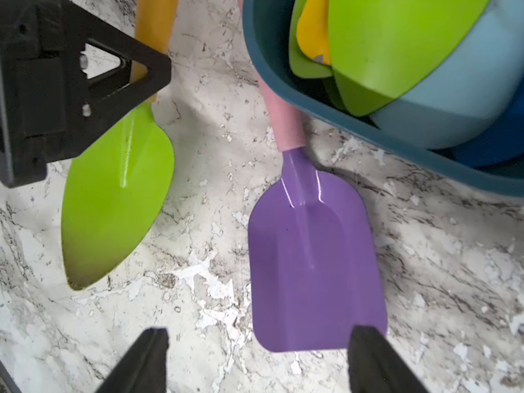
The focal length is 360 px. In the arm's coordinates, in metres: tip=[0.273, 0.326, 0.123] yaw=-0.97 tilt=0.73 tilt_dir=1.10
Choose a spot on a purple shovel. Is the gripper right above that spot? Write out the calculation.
Purple shovel: pixel (315, 276)
Going straight down, the gripper lands at: (326, 283)
Error right in the image ≈ -0.006 m
Error up in the image ≈ 0.003 m
Image right, in the arm's axes = (cos(yaw), sin(yaw)) = (cos(-0.97), sin(-0.97)) = (0.565, -0.825)
Image up, in the arm's axes = (-sin(yaw), cos(yaw)) = (0.825, 0.565)
Move = error right · image right + error up · image up = -0.006 · (0.565, -0.825) + 0.003 · (0.825, 0.565) = (-0.001, 0.007) m
New position = tip + move = (0.273, 0.326) + (-0.001, 0.007) = (0.272, 0.333) m
Distance to move = √((-0.001)² + 0.007²) = 0.007 m
Lined up (within 0.02 m)? 0.007 < 0.02, so yes
